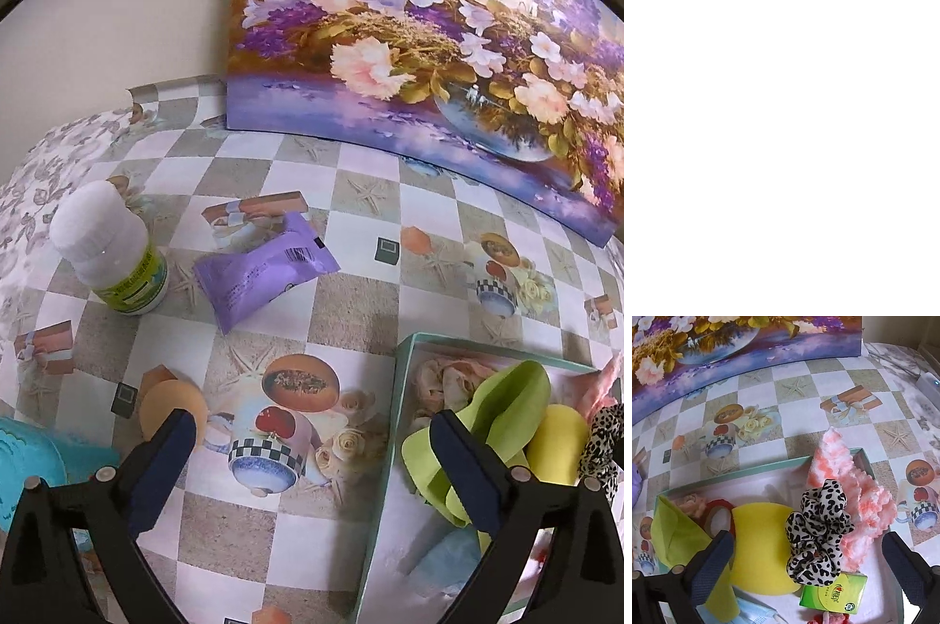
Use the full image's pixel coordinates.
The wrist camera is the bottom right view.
The leopard scrunchie at column 817, row 533 measures 5.0 cm across.
In this image, the depth of the leopard scrunchie at column 817, row 533 is roughly 14.8 cm.
From the yellow sponge at column 759, row 544 to the tray at column 757, row 470 it is 8.3 cm.
